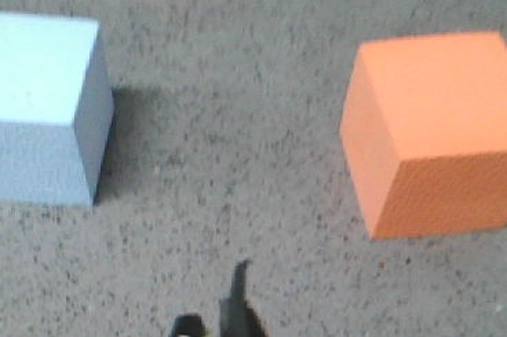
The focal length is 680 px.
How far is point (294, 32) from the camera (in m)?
0.368
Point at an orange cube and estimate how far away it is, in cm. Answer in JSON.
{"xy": [449, 139], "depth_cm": 24.8}
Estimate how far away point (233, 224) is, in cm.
29.7
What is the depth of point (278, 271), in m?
0.284
